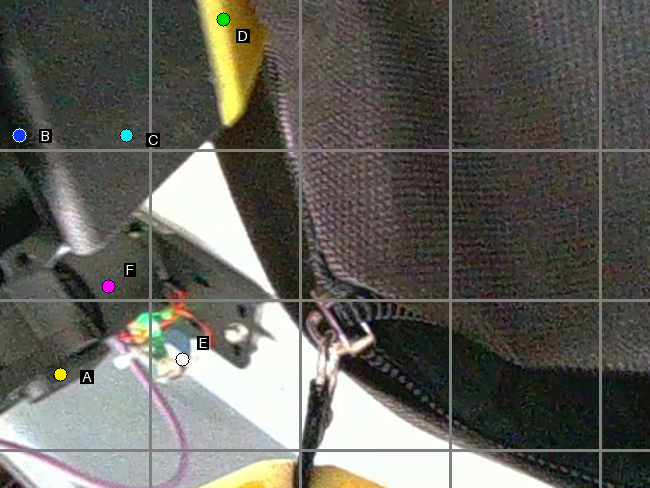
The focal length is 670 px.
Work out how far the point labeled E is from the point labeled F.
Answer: ~0.104m.
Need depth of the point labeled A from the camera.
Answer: ~0.371m.
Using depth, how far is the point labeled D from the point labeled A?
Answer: ~0.306m.
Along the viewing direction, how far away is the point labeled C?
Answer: ~0.115m.
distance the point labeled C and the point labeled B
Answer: ~0.017m.
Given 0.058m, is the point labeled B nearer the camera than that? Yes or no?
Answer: No.
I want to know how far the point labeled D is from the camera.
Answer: ~0.120m.
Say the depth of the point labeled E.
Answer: ~0.492m.
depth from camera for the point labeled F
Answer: ~0.412m.
